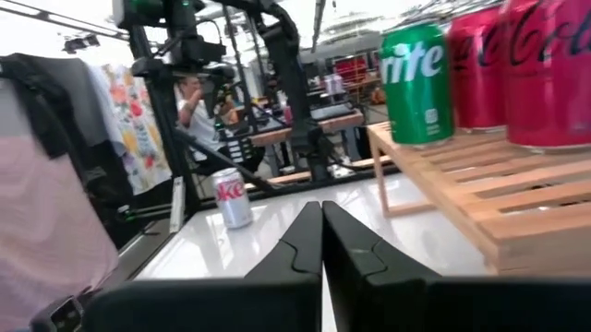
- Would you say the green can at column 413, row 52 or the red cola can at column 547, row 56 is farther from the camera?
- the green can
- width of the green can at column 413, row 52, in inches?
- ~2.5 inches
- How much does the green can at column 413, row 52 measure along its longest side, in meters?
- ~0.121 meters
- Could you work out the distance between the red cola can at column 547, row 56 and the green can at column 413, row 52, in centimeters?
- ~10.5 centimeters
